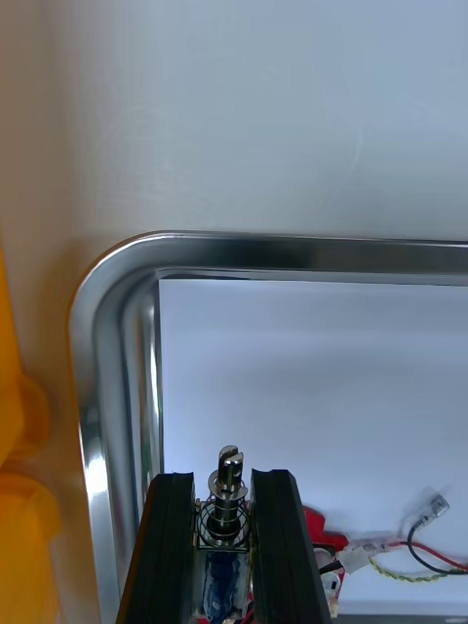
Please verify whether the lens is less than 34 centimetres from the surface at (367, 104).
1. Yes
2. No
1. Yes
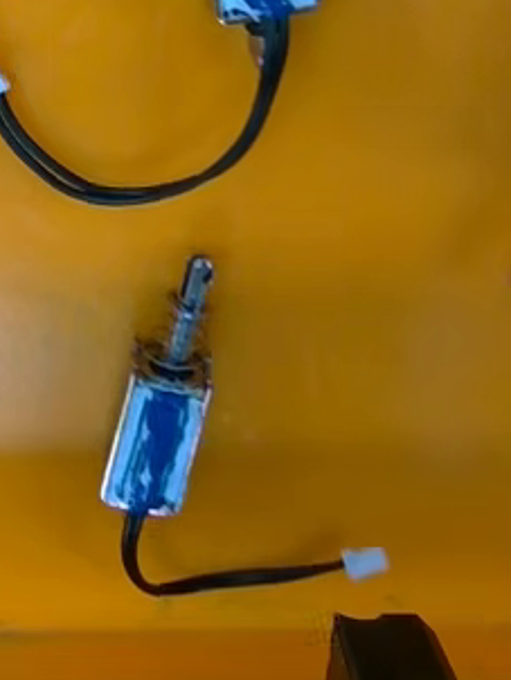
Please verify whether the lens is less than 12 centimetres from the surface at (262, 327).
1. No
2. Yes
1. No
